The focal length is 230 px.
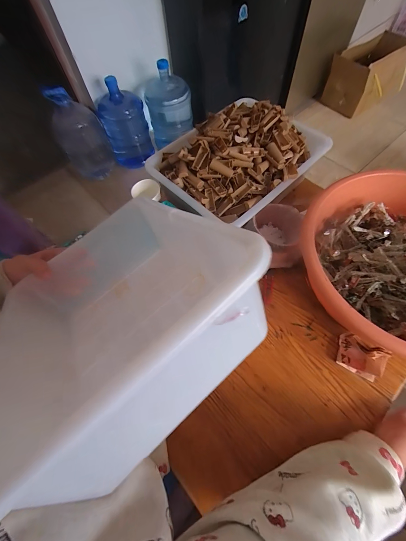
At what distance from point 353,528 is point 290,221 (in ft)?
1.574

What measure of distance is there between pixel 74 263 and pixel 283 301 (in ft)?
1.348

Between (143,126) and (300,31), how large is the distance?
1030mm

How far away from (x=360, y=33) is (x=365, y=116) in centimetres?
92.6

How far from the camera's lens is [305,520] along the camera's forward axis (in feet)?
0.827

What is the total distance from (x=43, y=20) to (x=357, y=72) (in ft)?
5.659

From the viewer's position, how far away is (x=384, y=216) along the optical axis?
48.3 centimetres

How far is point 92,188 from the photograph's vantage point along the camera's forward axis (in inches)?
61.28

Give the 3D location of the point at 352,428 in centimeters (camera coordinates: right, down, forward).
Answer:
(25.0, 26.4, 39.1)

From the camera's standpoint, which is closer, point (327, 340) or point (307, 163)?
point (327, 340)

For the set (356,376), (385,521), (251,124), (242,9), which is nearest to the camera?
(385,521)

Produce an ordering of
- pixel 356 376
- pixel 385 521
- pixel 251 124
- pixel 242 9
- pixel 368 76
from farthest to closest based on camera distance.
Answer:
pixel 368 76
pixel 242 9
pixel 251 124
pixel 356 376
pixel 385 521

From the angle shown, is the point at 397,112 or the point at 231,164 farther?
the point at 397,112

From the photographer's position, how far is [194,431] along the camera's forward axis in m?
0.411

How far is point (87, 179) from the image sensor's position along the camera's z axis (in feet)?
4.980

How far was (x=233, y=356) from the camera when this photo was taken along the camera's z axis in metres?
0.206

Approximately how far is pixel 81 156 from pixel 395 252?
155.4 centimetres

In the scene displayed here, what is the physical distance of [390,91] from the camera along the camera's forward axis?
1.485 m

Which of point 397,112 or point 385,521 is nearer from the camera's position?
point 385,521

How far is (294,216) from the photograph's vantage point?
514 mm

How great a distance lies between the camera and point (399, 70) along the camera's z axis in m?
1.393

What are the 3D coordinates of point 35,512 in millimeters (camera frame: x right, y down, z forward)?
(-113, 164, 158)

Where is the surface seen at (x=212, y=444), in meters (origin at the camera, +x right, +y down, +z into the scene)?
(0.017, 0.299, 0.403)
